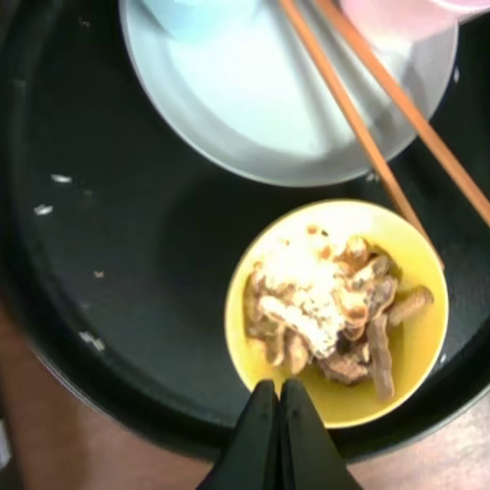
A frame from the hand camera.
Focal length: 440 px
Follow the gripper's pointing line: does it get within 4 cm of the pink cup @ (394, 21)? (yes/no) no
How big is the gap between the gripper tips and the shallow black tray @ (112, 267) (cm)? I'd put it at 18.9 cm.
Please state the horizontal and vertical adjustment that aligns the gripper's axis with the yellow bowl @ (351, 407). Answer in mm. To line the gripper up with the yellow bowl @ (351, 407) in its own frame, it should move 38 mm to the right and 116 mm down.
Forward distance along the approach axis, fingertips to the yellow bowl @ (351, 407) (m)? Approximately 0.110 m.
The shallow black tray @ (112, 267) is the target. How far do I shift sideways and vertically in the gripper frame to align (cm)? Move 9.9 cm to the left and 5.1 cm down.
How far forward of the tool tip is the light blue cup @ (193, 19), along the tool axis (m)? About 0.163 m along the axis.
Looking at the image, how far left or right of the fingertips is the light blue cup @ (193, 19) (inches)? Something like 1.7 in to the left.
